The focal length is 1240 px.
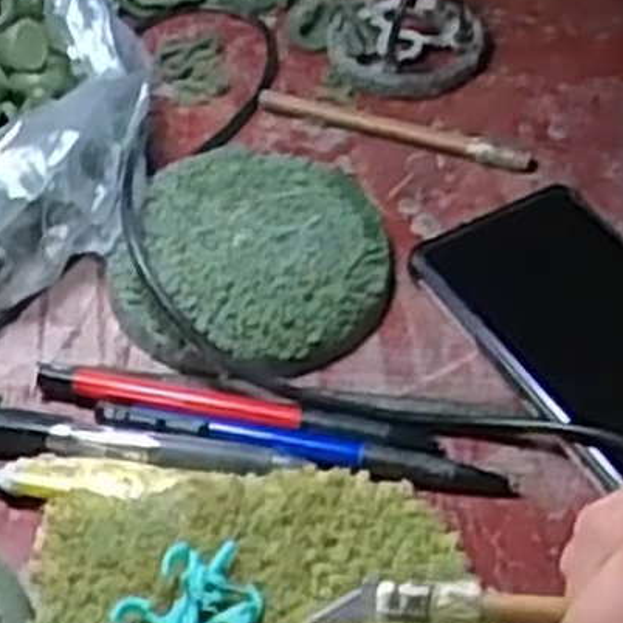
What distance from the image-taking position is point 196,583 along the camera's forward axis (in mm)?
337

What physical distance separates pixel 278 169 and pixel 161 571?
19.7cm

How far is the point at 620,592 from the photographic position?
265mm

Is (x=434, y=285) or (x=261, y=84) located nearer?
(x=434, y=285)

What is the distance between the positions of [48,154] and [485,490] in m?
0.191

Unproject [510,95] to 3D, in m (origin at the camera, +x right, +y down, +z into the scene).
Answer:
(0.087, -0.095, 0.556)

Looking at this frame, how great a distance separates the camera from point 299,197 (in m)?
0.483

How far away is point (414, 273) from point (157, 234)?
99 millimetres

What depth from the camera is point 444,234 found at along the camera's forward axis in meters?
0.488

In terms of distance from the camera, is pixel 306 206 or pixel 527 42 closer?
pixel 306 206

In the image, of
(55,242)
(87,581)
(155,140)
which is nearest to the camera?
(87,581)

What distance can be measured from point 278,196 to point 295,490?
144mm

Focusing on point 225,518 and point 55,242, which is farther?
point 55,242

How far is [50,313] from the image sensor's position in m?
0.475

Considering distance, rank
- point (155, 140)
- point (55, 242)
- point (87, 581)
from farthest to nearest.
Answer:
1. point (155, 140)
2. point (55, 242)
3. point (87, 581)

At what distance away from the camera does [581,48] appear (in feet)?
1.902

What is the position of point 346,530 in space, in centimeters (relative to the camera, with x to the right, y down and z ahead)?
(1.0, 6.5, 37.3)

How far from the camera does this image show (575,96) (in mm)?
557

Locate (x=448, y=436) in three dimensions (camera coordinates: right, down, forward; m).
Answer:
(0.047, 0.043, 0.434)

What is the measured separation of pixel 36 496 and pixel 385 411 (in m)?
0.124

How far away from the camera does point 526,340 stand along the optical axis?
44.9cm

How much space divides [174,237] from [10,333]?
7.3 centimetres

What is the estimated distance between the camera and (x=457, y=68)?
0.558 metres
